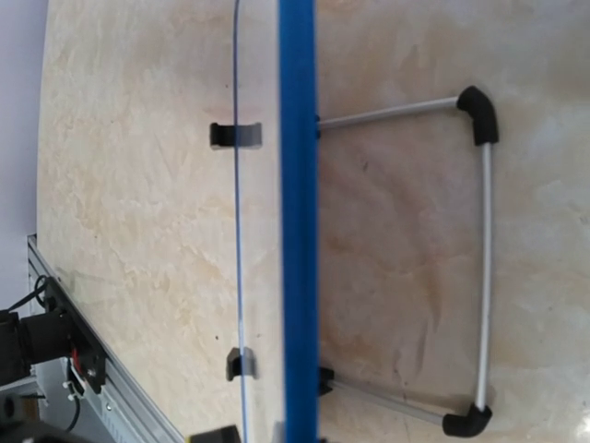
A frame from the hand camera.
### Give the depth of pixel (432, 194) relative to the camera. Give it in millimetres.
214 millimetres

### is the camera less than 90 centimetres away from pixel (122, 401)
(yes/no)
Yes

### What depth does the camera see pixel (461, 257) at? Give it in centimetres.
20.6 centimetres

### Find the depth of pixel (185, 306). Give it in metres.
0.379 metres

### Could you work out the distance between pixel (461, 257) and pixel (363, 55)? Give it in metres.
0.111 metres

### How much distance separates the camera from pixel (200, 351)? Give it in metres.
0.371 metres

